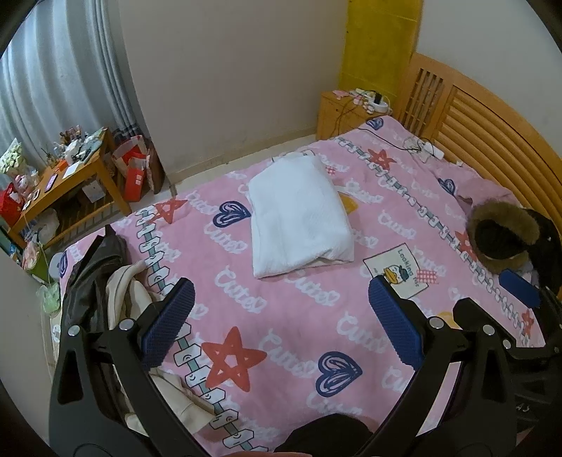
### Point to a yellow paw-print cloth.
no yellow paw-print cloth visible

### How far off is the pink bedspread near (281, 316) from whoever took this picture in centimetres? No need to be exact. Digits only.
49

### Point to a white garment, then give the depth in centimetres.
(299, 214), 59 centimetres

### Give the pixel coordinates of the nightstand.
(351, 109)

